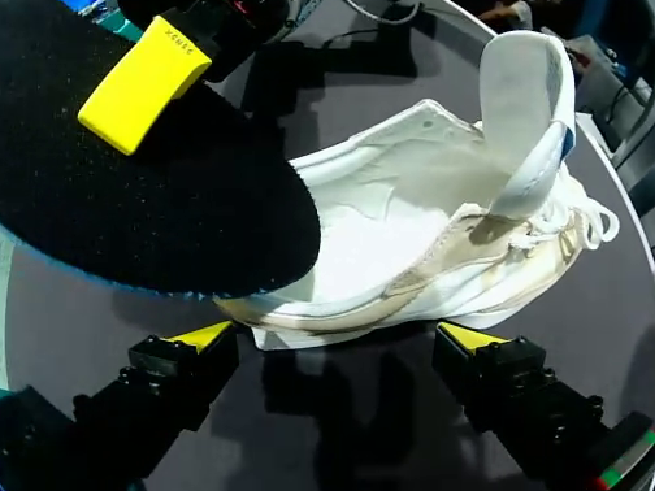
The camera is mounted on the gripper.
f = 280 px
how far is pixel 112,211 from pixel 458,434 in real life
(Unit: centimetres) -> ~22.2 cm
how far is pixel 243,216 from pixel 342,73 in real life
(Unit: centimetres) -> ~29.9 cm
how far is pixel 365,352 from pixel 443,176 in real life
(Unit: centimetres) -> ~12.3 cm
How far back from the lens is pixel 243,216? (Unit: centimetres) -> Close to 8.5 cm.
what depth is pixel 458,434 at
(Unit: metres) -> 0.145 m, roughly.
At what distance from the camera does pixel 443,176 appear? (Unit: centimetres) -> Looks like 13.4 cm.
